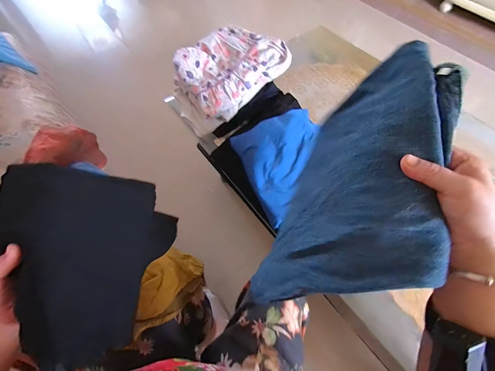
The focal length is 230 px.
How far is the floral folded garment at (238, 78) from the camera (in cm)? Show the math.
Opposite edges: (200, 110), (281, 39)
Real size ≈ 30.6 cm
Size in the image = √((281 − 200)² + (110 − 39)²) = 108 px
Depth = focal length × real size / size in the image = 230 × 30.6 / 108 = 65.2 cm
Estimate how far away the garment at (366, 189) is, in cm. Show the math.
Opposite edges: (407, 42), (407, 288)
Real size ≈ 32.5 cm
Size in the image = 288 − 42 = 246 px
Depth = focal length × real size / size in the image = 230 × 32.5 / 246 = 30.4 cm
